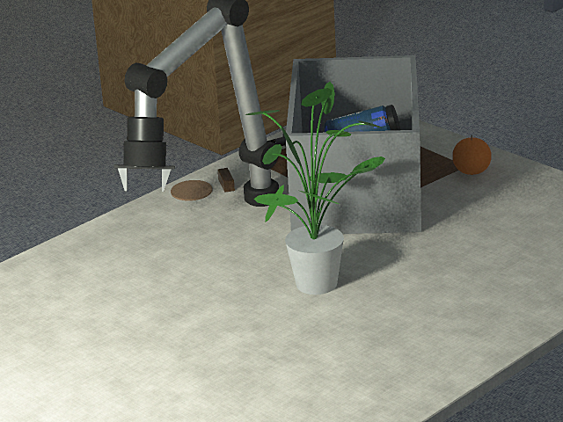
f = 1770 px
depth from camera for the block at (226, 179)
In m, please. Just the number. 3.72
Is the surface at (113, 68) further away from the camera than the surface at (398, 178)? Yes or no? yes
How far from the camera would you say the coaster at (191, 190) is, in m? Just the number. 3.73
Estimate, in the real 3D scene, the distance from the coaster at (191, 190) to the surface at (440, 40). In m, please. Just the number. 2.76
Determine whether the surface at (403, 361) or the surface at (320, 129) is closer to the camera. surface at (403, 361)
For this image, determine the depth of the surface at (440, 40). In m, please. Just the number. 6.33
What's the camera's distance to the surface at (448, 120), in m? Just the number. 5.74
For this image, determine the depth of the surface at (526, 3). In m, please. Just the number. 6.60
